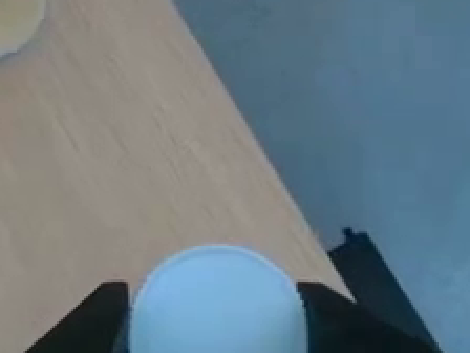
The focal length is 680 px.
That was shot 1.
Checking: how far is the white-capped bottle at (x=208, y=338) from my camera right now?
9.3 centimeters.
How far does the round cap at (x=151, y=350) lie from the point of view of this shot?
9.2 centimeters.
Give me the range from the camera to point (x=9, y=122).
16.1 centimeters.
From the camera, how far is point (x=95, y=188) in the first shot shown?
16.1 centimeters.
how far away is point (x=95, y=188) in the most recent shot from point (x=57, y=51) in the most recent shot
3.8 centimeters.
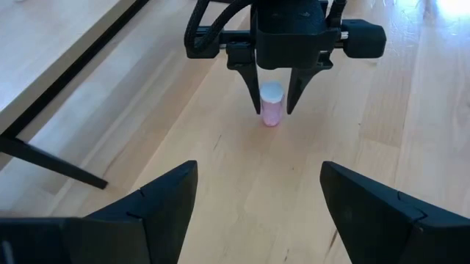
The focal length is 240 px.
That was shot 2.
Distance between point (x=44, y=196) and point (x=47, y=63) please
19.7 centimeters.
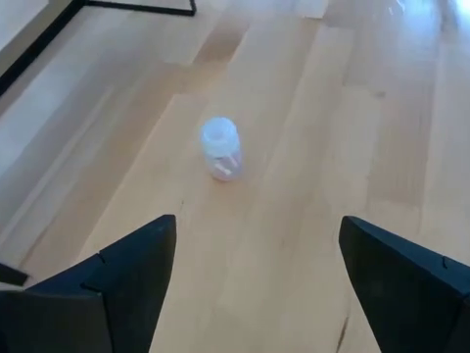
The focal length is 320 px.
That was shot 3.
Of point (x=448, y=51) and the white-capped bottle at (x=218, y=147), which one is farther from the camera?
Point (x=448, y=51).
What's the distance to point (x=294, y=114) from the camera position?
34.9 centimeters.
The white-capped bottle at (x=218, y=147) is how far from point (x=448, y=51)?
30.3 centimeters.
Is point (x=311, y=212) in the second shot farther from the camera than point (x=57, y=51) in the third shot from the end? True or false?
True.
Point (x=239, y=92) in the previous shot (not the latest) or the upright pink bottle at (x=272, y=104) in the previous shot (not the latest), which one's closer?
The upright pink bottle at (x=272, y=104) in the previous shot (not the latest).
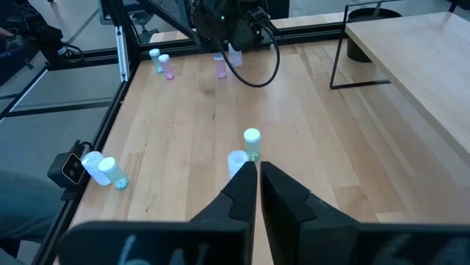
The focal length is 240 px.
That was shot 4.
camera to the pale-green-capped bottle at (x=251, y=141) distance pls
39.0 centimeters.
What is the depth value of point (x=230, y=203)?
6.6 centimeters.
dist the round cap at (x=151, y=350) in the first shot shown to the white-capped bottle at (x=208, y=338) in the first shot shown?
0.8 centimeters.
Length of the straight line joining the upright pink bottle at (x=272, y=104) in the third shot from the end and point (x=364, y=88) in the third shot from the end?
14.8 centimeters.
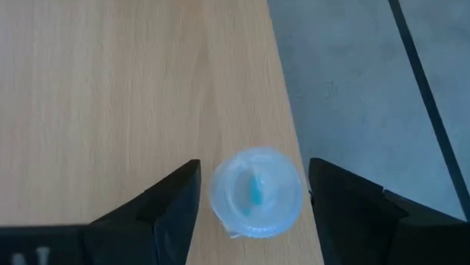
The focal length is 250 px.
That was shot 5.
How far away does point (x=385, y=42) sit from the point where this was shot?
141.6 centimeters.
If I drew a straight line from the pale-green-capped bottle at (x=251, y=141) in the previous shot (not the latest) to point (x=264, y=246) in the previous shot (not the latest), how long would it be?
15.7 centimeters.
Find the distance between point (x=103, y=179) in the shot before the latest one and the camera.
41.2 centimeters.
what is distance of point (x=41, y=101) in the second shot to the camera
40.9 centimeters.
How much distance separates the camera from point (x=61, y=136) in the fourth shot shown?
174.0 centimeters.
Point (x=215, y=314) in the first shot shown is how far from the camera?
9.4 centimeters.
